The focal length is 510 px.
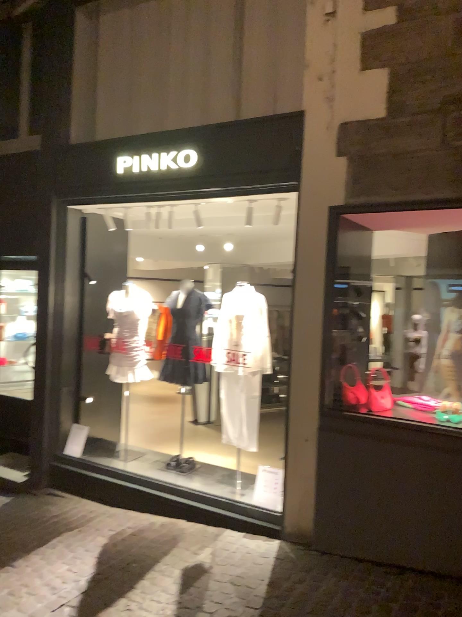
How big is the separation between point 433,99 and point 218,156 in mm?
1579

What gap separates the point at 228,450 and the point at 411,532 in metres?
1.96

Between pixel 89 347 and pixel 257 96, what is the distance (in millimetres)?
2729

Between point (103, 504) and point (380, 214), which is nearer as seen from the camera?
point (380, 214)

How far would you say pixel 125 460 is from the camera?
4.96m

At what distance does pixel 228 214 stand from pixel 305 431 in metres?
2.16

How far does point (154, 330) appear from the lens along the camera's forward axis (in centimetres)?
477

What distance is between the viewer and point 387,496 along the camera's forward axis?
3.30m

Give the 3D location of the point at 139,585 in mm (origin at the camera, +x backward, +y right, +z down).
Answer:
(-3156, -556, 1741)

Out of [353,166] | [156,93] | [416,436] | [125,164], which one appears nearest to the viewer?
[416,436]

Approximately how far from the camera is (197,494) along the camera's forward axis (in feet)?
13.7

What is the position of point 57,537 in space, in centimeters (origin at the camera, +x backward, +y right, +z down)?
(-387, -130, 177)

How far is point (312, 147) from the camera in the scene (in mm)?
3645

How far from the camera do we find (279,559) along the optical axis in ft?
11.2

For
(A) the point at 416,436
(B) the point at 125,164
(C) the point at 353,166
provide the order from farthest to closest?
1. (B) the point at 125,164
2. (C) the point at 353,166
3. (A) the point at 416,436

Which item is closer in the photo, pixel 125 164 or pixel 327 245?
pixel 327 245

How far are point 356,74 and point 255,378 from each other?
2.50m

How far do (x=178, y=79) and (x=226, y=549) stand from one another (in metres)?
3.89

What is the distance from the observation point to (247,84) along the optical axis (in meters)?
4.26

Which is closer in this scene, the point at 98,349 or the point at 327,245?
the point at 327,245

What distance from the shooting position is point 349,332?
153 inches

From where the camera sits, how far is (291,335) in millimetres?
3691

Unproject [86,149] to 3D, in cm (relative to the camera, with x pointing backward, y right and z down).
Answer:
(-469, -131, -139)
